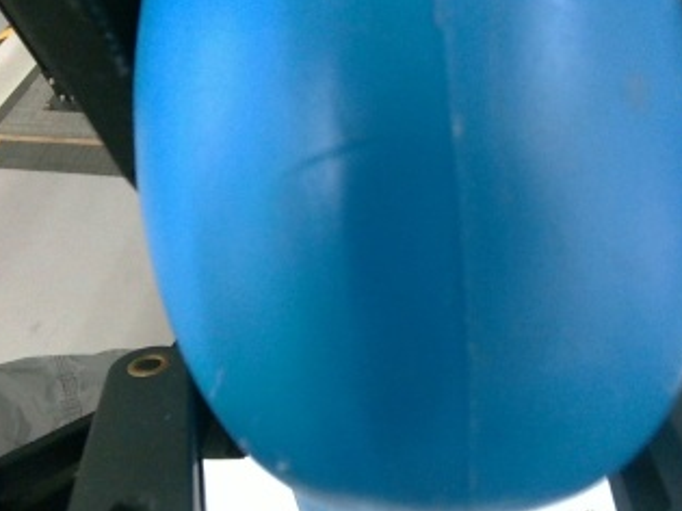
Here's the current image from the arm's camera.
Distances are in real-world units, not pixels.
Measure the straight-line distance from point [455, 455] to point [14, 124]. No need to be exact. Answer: My estimate is 175 centimetres.
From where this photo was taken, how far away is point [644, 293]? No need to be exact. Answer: It's 6 centimetres away.
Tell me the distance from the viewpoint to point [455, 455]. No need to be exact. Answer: Maybe 6 centimetres.
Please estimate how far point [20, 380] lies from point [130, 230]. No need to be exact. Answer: Best guess: 86 centimetres.
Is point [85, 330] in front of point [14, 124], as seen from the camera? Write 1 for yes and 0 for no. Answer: 1
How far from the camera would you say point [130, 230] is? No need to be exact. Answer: Roughly 120 centimetres from the viewpoint.
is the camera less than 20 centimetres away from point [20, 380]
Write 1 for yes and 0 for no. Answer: 0
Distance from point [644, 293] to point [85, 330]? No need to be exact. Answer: Roughly 119 centimetres in a straight line.
